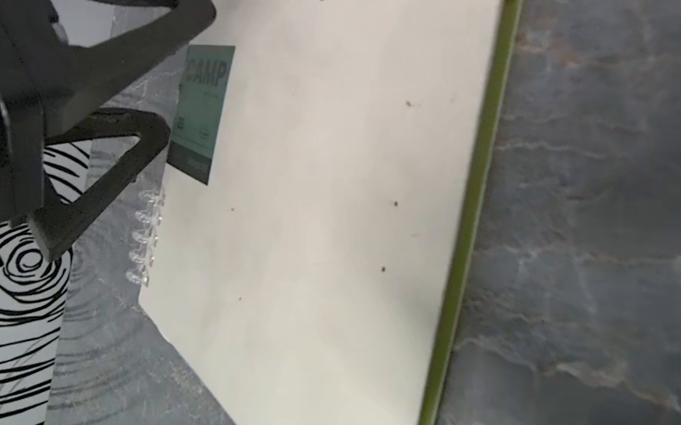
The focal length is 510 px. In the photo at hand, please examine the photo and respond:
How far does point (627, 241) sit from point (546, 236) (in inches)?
0.65

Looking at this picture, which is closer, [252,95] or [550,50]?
[550,50]

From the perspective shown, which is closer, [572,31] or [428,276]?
[572,31]

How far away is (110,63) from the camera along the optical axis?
159mm

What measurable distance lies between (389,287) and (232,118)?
4.29 inches

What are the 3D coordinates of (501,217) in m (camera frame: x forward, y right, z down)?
(0.114, 0.037, 0.001)

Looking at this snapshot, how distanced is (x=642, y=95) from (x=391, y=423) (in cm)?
9.0

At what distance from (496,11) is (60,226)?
0.210 metres

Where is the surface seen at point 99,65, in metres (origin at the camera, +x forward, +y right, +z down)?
(0.155, -0.071, -0.041)

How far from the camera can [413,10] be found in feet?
0.432

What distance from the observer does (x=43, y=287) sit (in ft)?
1.612

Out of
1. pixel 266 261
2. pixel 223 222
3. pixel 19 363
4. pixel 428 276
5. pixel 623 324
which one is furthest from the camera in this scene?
pixel 19 363

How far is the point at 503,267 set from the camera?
113 millimetres

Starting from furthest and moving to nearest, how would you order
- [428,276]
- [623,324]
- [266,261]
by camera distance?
[266,261], [428,276], [623,324]

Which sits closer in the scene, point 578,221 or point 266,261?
point 578,221

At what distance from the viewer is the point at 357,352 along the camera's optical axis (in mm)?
142

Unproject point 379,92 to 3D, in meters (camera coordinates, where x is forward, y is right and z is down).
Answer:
(0.141, 0.011, -0.031)

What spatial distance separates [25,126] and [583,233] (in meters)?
0.142

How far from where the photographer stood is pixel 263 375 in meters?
0.179

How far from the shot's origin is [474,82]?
0.375ft

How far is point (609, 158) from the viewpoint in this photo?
94mm

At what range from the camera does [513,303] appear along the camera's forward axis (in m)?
0.111

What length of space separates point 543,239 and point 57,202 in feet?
0.705
